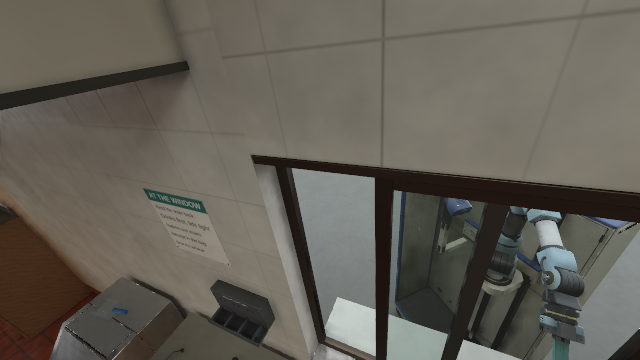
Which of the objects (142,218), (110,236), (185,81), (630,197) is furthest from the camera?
(110,236)

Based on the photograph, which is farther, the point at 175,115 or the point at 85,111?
the point at 85,111

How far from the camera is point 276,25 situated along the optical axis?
38.4cm

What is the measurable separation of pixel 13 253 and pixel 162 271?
2090 mm

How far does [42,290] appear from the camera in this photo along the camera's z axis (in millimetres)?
2373

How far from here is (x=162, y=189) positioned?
32.40 inches

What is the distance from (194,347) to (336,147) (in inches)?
53.47

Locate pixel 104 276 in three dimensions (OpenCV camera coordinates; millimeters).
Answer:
(-1802, 807, 2043)

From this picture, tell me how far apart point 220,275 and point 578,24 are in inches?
45.26

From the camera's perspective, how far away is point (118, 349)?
3.982 ft

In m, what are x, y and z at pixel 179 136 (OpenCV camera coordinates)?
(-0.365, -0.113, 0.634)

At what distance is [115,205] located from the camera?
1.082 m

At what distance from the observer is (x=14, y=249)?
217.8 cm

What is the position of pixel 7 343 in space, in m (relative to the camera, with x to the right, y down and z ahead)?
(-2.987, 1.563, 2.336)

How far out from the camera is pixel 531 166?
0.340 meters

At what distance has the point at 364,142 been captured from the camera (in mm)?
426

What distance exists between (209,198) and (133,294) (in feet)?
4.188

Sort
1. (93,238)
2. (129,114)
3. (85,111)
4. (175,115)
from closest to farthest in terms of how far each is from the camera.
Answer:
1. (175,115)
2. (129,114)
3. (85,111)
4. (93,238)

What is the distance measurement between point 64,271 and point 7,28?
3.342 meters

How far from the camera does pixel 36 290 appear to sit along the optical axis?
2.336 meters

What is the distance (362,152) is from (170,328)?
166.5 cm

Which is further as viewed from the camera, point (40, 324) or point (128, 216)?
point (40, 324)

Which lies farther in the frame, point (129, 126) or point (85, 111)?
point (85, 111)
